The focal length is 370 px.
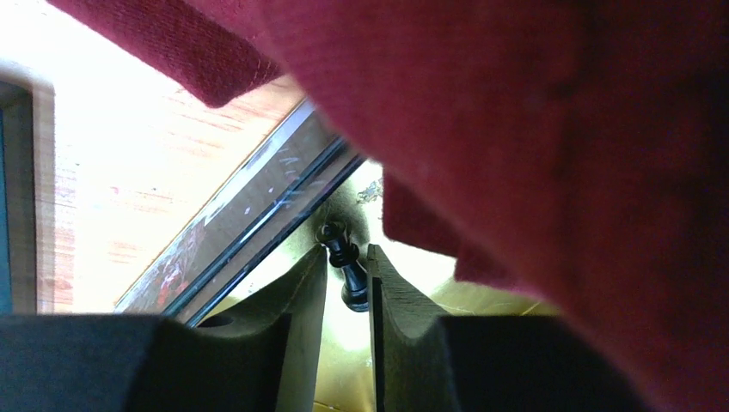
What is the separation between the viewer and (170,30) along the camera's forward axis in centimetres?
7.3

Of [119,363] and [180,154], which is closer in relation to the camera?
[119,363]

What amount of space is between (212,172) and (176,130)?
0.059ft

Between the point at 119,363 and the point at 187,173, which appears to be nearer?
the point at 119,363

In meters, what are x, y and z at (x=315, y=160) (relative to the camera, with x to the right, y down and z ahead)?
(-0.011, -0.011, 0.092)

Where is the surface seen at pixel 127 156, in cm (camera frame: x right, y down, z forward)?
(-7.5, -1.5, 11.8)

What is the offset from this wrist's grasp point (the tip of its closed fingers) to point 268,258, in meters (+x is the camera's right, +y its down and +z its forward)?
(-0.032, 0.003, 0.002)

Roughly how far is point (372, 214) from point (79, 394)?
12.4cm

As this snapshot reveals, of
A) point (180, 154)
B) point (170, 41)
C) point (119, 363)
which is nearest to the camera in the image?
point (119, 363)

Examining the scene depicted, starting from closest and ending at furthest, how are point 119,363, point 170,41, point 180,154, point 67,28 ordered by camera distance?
1. point 119,363
2. point 170,41
3. point 67,28
4. point 180,154

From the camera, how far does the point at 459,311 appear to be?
0.197 m

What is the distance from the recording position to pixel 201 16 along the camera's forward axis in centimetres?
7.4

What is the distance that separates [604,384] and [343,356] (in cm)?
17.9

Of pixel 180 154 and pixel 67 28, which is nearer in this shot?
pixel 67 28

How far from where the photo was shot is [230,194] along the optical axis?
0.120 meters

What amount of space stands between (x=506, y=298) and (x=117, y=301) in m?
0.184

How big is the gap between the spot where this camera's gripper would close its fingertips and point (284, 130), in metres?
0.056

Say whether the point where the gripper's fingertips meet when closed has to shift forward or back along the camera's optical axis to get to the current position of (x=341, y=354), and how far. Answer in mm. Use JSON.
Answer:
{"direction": "forward", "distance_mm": 43}

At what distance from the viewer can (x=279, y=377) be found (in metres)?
0.062

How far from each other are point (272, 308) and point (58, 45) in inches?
3.60

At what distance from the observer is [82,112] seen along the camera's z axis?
0.355 feet

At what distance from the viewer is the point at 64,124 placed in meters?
0.109

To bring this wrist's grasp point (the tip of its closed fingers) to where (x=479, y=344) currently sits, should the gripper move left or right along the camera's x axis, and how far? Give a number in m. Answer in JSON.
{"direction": "right", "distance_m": 0.016}

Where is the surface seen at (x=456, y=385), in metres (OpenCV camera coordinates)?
(0.008, 0.015, 0.030)

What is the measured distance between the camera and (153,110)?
0.112 m

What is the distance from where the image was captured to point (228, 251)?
0.314ft

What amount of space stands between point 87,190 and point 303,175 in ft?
0.266
